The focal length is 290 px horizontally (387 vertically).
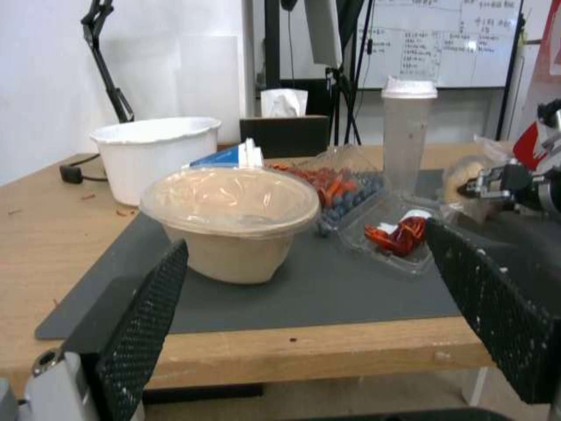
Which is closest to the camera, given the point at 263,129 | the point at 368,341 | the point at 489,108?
the point at 368,341

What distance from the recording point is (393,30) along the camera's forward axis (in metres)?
2.443

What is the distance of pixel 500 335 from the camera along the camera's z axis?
8.1 centimetres

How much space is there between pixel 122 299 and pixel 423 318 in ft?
0.835

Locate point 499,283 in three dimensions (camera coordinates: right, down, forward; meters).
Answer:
(0.062, 0.015, 0.080)

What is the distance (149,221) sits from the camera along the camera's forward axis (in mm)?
446

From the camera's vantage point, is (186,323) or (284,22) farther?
(284,22)

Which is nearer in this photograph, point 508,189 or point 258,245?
point 258,245

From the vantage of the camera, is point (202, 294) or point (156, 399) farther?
point (156, 399)

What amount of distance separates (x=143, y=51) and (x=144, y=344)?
0.843 metres

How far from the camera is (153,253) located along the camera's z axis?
366mm

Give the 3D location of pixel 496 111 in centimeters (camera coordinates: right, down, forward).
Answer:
(223.7, -79.6, 291.7)

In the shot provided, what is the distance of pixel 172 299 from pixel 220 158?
1.100 ft

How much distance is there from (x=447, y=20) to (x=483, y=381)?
2337mm

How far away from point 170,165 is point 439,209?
1.421 ft

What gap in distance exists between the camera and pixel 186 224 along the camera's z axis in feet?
0.831

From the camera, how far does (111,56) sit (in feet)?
2.519

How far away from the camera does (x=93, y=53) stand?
699mm

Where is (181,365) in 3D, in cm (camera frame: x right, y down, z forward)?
(-8.0, 9.2, 22.9)

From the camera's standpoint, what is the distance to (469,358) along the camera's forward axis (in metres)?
0.237

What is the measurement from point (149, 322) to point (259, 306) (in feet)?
0.648

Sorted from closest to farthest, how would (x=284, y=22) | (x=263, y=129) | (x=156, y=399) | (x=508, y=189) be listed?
(x=508, y=189) < (x=263, y=129) < (x=156, y=399) < (x=284, y=22)

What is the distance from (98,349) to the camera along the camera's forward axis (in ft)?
0.223
